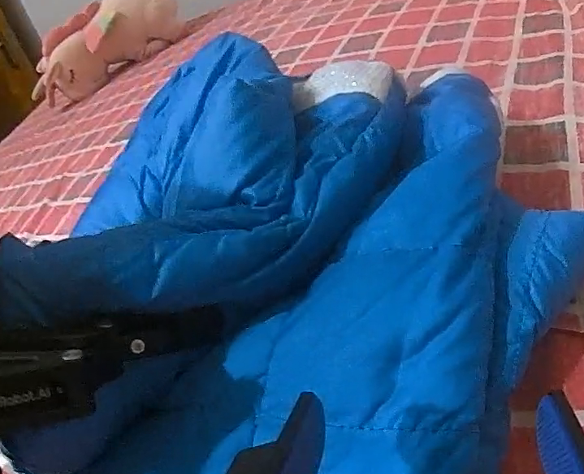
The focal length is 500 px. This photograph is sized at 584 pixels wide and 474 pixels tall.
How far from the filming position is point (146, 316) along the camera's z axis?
6.95 inches

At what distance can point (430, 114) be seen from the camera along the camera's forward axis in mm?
236

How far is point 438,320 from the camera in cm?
15.9

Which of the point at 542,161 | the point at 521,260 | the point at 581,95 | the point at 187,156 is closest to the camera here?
the point at 521,260

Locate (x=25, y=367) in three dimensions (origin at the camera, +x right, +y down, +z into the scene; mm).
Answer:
(-82, 35, 130)

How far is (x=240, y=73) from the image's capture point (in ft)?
0.821

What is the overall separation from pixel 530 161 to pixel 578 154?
0.100 feet

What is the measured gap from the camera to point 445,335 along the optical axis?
0.156 m

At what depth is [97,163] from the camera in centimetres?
57.3

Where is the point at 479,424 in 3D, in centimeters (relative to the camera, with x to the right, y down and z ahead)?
(6.0, 6.3, 14.9)

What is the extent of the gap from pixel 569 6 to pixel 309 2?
1.364ft

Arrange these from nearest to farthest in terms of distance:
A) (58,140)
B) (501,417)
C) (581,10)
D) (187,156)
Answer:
(501,417), (187,156), (581,10), (58,140)

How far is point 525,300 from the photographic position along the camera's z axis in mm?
179

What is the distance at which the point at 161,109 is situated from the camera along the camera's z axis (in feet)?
0.952

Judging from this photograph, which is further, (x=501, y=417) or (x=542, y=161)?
(x=542, y=161)

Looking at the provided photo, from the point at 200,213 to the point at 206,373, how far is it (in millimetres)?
64

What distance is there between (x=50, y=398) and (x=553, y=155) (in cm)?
28.7

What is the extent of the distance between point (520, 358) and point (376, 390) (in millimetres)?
61

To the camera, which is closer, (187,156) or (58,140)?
(187,156)

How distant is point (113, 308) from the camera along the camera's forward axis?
0.170 meters

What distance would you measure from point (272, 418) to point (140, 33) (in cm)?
87.4

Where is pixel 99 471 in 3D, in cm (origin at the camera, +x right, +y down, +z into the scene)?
(-9.1, 9.7, 19.2)

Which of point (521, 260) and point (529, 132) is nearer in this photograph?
point (521, 260)
